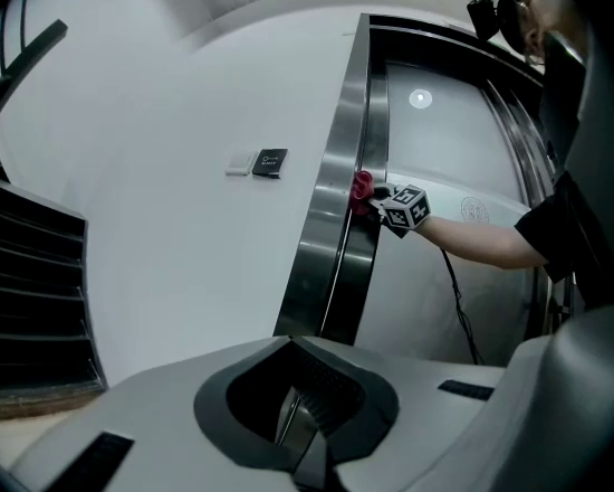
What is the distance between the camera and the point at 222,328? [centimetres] About 33.3 centimetres
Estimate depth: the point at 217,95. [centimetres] About 61.7 centimetres
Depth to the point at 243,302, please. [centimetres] About 34.0 centimetres
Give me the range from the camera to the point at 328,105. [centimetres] About 43.5 centimetres
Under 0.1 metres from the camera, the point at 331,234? No
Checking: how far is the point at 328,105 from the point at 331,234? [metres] About 0.431 metres
